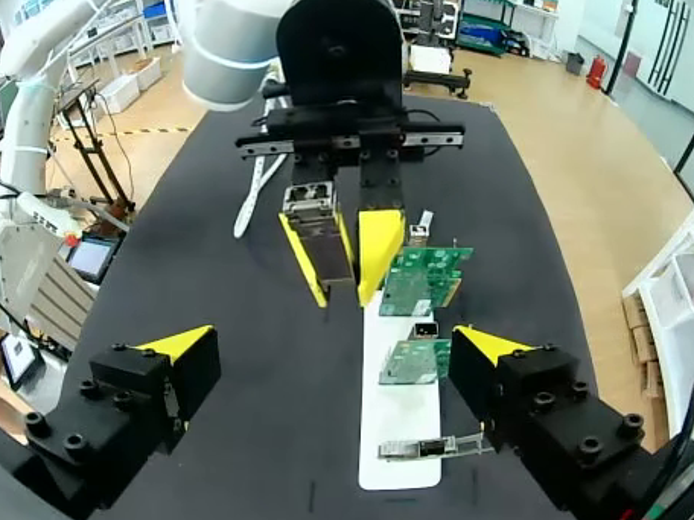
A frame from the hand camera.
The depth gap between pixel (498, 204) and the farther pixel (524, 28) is 257 centimetres.
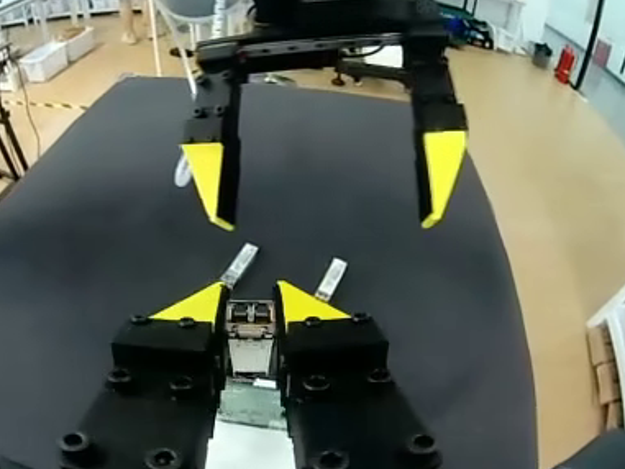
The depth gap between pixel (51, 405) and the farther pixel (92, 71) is 190 centimetres.
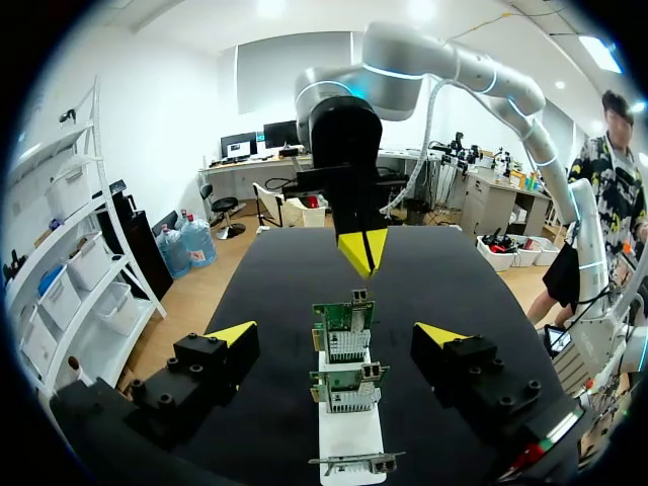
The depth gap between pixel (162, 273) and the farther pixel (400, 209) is 127 centimetres.
